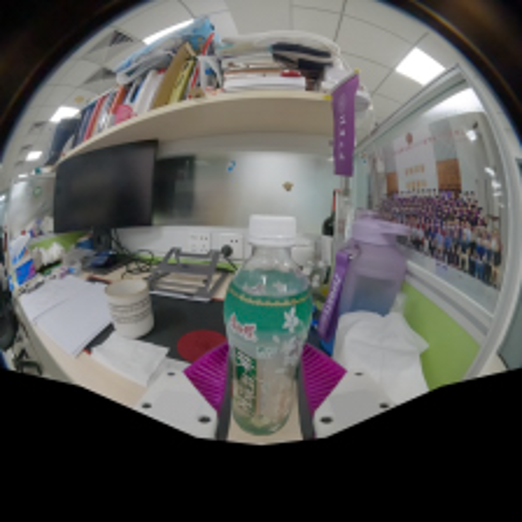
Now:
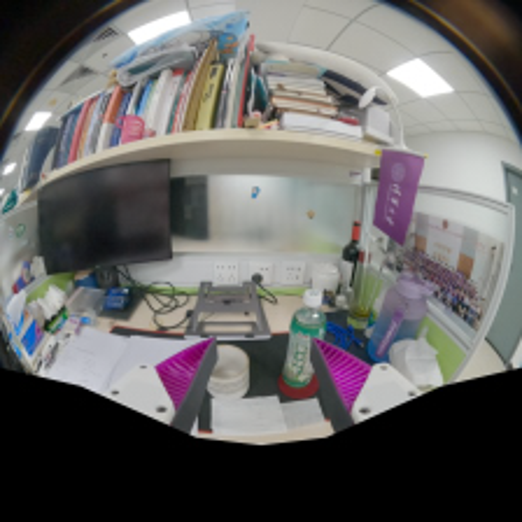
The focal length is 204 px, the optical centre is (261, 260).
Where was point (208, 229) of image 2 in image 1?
[190, 203]
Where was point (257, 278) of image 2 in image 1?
[227, 250]
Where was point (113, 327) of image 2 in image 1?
[89, 277]
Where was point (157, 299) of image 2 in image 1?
[136, 264]
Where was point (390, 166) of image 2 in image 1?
[337, 102]
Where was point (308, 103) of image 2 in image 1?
[256, 72]
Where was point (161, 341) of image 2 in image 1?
hidden
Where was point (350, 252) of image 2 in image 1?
[329, 226]
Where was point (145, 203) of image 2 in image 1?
[134, 175]
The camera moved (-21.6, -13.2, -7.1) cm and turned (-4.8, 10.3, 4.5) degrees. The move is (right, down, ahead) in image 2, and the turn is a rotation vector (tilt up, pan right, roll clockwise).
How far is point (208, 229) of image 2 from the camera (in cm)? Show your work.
In image 1: (190, 203)
Lens distortion: too large to triangulate
Estimated depth ~ 65.9 cm
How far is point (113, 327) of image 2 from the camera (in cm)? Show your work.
In image 1: (89, 277)
Lens distortion: too large to triangulate
Estimated depth ~ 46.1 cm
